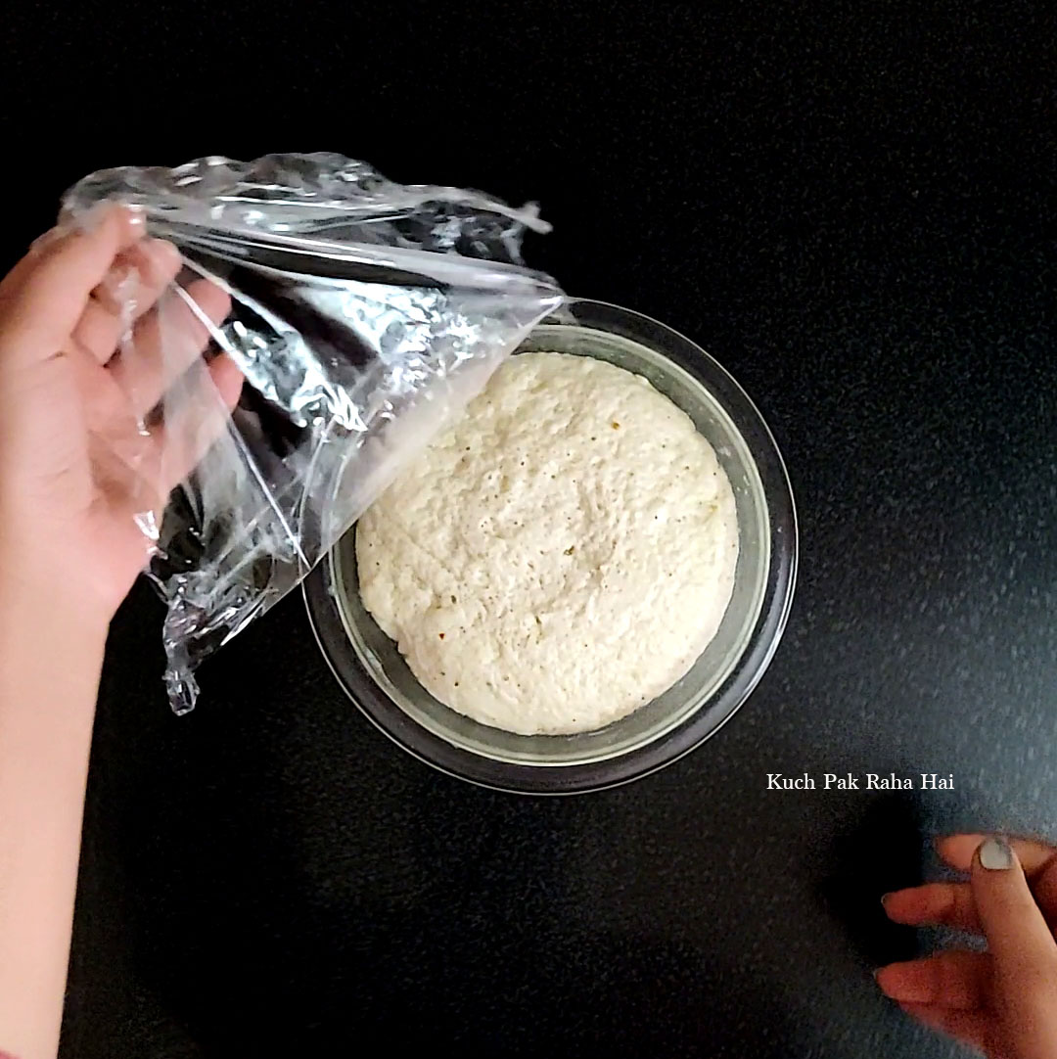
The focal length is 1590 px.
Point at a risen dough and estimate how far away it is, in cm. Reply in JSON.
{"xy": [553, 550], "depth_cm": 65.0}
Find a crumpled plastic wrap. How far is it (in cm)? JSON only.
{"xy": [309, 361], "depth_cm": 63.0}
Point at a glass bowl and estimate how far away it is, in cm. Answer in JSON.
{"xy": [677, 703], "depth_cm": 69.0}
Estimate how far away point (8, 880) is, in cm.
60.5
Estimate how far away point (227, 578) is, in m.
0.658
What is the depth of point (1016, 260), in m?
0.724
